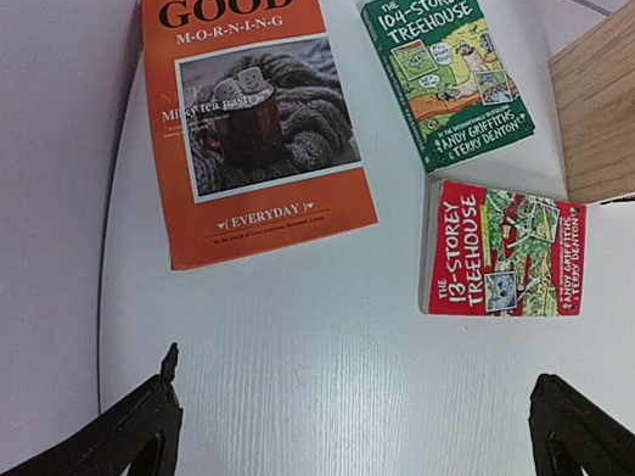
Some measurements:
### In a swap of the orange book at (254, 112) and the green book at (449, 71), is the orange book at (254, 112)'s trip across the image toward the right or left?
right

### In this photo, which edge of the green book at (449, 71) faces toward the orange book at (254, 112): left or right?
left

